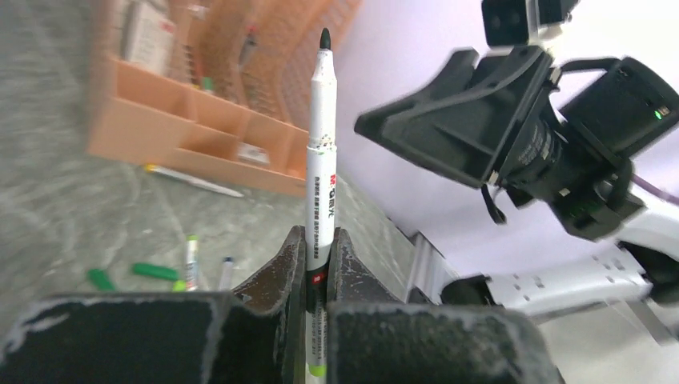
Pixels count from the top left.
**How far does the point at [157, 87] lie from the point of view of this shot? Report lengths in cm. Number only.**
40.4

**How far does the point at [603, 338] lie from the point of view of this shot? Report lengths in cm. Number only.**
97.4

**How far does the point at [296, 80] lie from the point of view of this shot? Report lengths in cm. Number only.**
68.3

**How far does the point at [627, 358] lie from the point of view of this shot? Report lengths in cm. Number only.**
97.8

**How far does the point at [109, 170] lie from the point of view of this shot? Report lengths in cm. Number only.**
38.3

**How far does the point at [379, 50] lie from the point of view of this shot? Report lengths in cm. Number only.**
69.1

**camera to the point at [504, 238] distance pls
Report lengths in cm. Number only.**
77.1

